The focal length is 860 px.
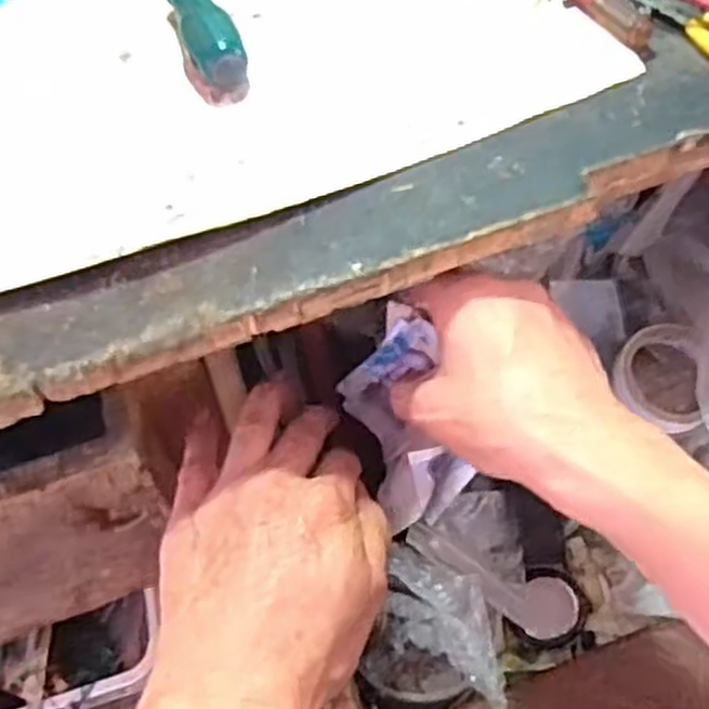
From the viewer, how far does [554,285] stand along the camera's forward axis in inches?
19.34

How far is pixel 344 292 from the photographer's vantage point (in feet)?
1.193

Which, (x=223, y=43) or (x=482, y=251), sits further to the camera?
(x=223, y=43)

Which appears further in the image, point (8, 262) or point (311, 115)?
point (311, 115)

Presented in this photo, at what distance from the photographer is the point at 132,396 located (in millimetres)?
455

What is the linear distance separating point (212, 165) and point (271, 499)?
15.7 cm

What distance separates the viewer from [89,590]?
488mm

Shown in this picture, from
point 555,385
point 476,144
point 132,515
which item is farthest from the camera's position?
point 132,515

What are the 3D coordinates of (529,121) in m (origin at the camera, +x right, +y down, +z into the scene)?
(0.083, -0.110, 0.399)

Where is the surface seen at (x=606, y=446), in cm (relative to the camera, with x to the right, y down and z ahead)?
(9.8, 3.5, 33.3)

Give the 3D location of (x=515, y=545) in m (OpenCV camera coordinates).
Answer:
(0.085, 0.099, 0.455)

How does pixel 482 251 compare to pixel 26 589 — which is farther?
pixel 26 589

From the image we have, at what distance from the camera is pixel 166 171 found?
405 millimetres

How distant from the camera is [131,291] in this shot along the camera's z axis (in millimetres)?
369

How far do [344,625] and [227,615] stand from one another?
0.155ft

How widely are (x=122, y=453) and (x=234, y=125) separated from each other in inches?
6.63

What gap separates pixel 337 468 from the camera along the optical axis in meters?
0.417

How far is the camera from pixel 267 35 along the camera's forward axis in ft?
1.539

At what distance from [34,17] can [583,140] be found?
0.329 metres

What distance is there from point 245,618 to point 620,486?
0.154 m

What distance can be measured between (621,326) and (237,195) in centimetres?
25.0

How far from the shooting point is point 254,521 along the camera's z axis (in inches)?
14.62

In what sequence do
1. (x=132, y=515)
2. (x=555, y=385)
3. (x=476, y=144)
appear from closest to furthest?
(x=555, y=385) → (x=476, y=144) → (x=132, y=515)
